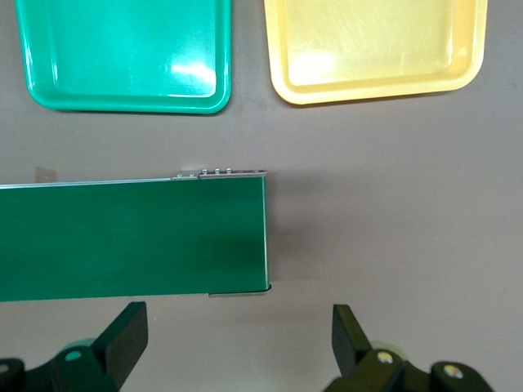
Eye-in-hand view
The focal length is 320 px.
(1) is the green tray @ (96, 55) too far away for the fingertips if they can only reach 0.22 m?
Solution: yep
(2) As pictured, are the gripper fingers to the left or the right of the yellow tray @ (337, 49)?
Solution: left
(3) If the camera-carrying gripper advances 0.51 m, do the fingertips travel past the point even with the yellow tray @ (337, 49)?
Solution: yep
